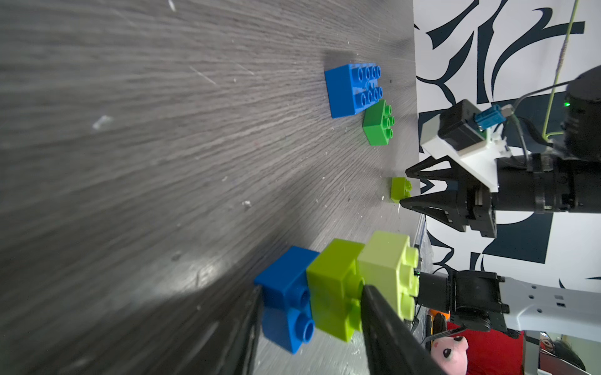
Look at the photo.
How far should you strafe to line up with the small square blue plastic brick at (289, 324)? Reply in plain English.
Roughly 0.6 cm left for the small square blue plastic brick at (289, 324).
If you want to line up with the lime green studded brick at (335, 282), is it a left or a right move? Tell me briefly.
Right, no doubt.
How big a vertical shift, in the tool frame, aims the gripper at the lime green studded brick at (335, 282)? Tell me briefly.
Roughly 2.0 cm up.
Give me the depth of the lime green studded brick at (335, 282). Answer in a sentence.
The camera is 8.0 cm from the lime green studded brick at (335, 282).
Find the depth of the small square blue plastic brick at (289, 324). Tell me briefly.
Roughly 7.7 cm from the viewpoint.
